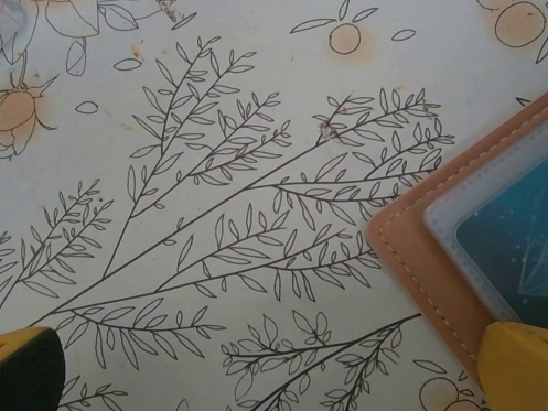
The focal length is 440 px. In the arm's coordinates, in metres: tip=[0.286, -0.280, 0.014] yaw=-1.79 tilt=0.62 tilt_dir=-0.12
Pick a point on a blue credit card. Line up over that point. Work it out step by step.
Blue credit card: pixel (541, 240)
Where the gripper would land: (272, 339)
Gap right in the picture ≈ 0.059 m
Gap up in the picture ≈ 0.021 m
Picture right, in the arm's axes = (cos(yaw), sin(yaw)) = (cos(-1.79), sin(-1.79)) = (-0.217, -0.976)
Picture up, in the arm's axes = (-sin(yaw), cos(yaw)) = (0.976, -0.217)
Move = gap right × picture right + gap up × picture up = 0.059 × (-0.217, -0.976) + 0.021 × (0.976, -0.217) = (0.008, -0.062) m
New position = tip + move = (0.286, -0.280) + (0.008, -0.062) = (0.294, -0.342) m
Length of the move = √(0.008² + (-0.062)²) = 0.063 m
Lined up to begin with (within 0.02 m)? 0.063 ≥ 0.02, so no
